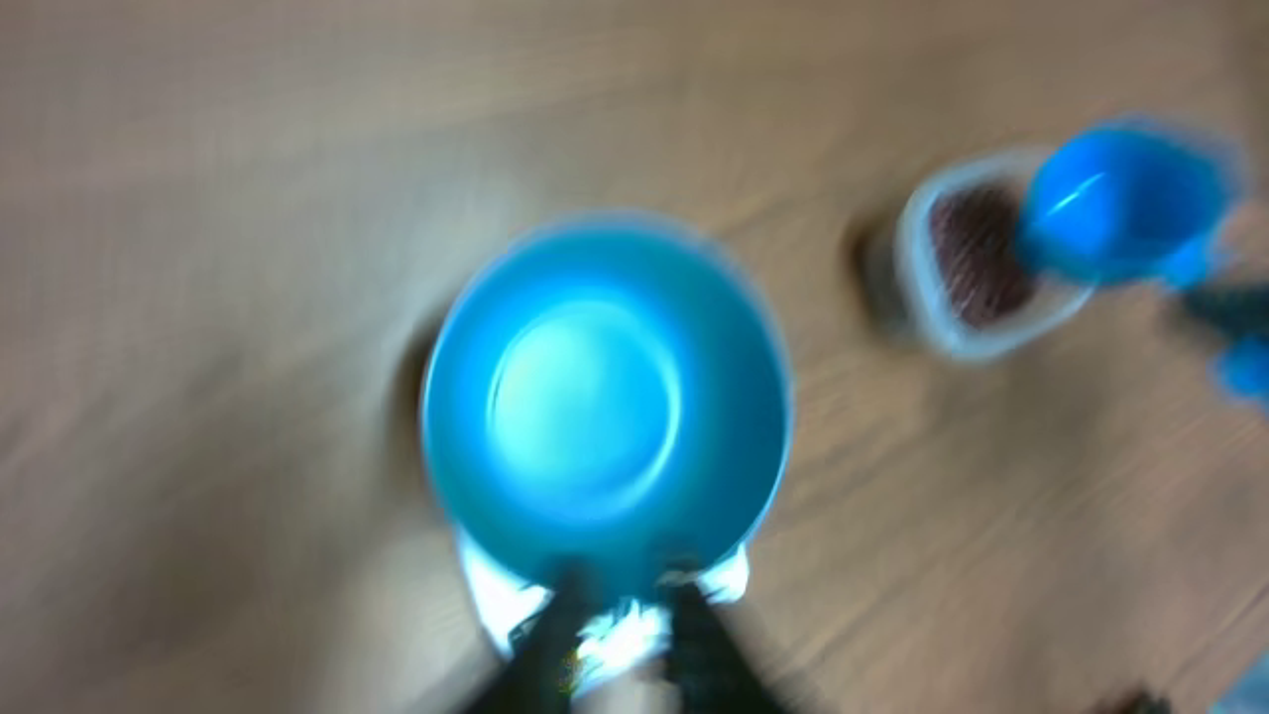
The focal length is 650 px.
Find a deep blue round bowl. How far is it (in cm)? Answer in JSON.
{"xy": [609, 383], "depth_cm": 34.6}
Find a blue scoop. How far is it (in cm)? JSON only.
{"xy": [1135, 189], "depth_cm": 37.9}
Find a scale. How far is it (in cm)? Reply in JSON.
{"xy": [623, 633], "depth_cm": 36.1}
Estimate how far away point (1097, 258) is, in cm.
37.3
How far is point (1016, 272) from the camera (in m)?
0.44
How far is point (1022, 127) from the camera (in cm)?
54.0
